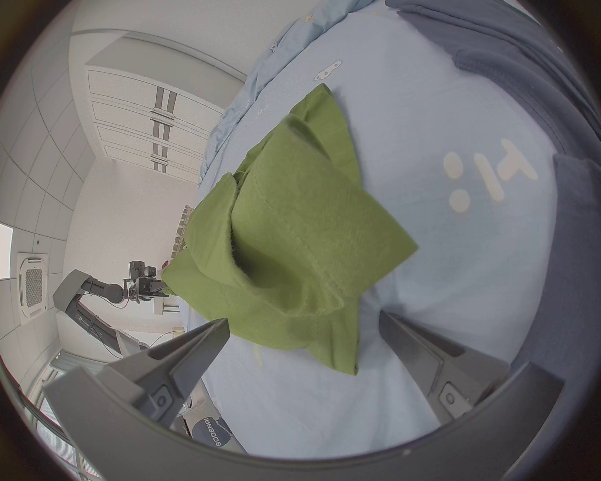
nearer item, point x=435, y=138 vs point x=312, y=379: point x=435, y=138
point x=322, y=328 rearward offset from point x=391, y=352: 2.5 cm
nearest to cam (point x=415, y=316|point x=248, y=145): point x=415, y=316
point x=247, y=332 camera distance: 13.4 cm
